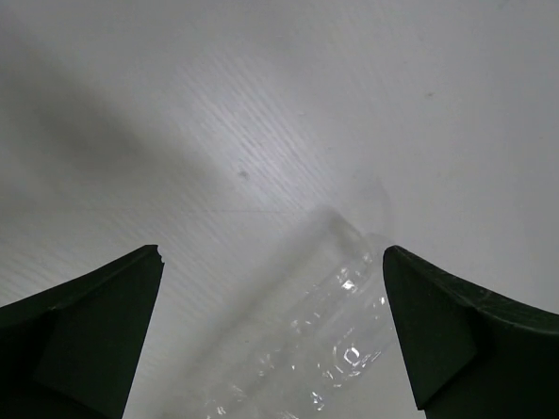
Operator: Camera-wise, the surface at column 462, row 358 or the surface at column 403, row 150, which is closer? Tell me briefly.
Robot: The closer one is the surface at column 462, row 358.
Operator: For this image, determine the depth of the surface at column 550, row 16. Tell me briefly.
Robot: The surface at column 550, row 16 sits about 11.9 inches away.
Operator: Is the distance from the camera to the surface at column 396, row 132 smaller than the distance from the camera to the surface at column 84, row 105?
Robot: nope
Operator: What's the depth to the surface at column 375, row 410? Tell me briefly.
Robot: It's 14.1 inches away.
Operator: Depth of the surface at column 148, row 44 from the viewer? Tell me briefly.
Robot: About 6.8 inches.
